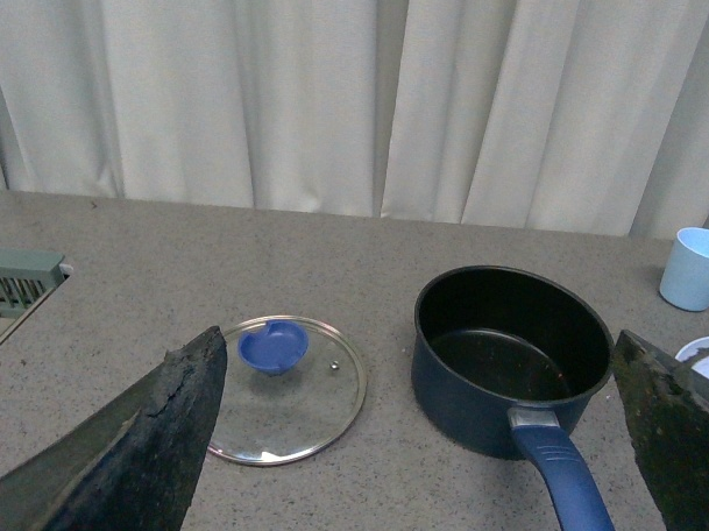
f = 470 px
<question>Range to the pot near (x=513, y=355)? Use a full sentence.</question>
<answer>The pot near (x=513, y=355) lies at roughly 47.8 cm from the camera.</answer>
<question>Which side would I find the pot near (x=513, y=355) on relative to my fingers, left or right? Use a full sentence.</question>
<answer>Measured against the claw, the pot near (x=513, y=355) lies right.</answer>
